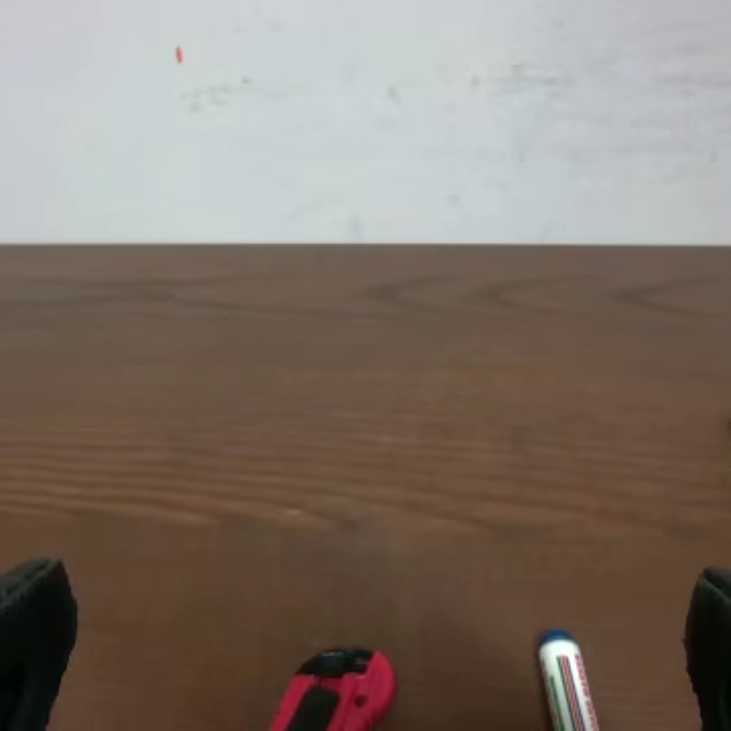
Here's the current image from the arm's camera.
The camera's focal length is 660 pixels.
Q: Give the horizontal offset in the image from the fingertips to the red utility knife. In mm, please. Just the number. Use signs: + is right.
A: -12
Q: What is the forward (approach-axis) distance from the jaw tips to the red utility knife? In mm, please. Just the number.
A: 94
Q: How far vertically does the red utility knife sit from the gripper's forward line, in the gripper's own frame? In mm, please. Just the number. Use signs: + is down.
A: +142
